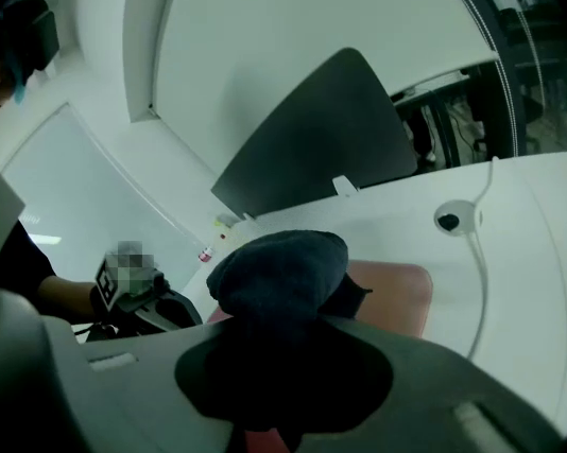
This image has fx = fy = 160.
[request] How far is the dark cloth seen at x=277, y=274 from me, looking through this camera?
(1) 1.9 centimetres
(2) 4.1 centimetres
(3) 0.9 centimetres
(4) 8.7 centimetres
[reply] (4)
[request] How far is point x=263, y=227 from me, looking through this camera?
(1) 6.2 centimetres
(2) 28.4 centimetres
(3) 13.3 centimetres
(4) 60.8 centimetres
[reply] (4)
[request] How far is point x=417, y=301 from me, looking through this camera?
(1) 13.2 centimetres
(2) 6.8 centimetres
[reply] (1)
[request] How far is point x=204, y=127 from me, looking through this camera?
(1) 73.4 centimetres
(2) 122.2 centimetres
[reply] (1)
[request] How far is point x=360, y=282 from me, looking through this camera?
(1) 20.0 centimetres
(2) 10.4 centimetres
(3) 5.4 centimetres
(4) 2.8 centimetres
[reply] (1)
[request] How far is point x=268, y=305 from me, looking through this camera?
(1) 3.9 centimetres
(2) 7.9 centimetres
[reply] (2)
